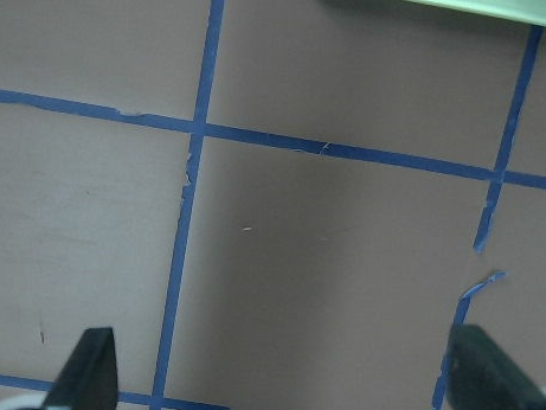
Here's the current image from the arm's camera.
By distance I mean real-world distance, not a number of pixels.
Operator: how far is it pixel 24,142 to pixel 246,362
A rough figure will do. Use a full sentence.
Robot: Measured point to point, pixel 24,142 and pixel 246,362 are 249 mm apart.
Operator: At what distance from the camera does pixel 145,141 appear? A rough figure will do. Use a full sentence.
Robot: Pixel 145,141 appears at a camera distance of 417 mm.
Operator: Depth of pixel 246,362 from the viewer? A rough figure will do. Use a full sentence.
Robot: The depth of pixel 246,362 is 461 mm.
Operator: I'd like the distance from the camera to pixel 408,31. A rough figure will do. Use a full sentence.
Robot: From where the picture was taken, pixel 408,31 is about 415 mm away.
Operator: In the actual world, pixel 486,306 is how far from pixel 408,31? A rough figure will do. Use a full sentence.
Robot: The estimated distance from pixel 408,31 to pixel 486,306 is 230 mm.
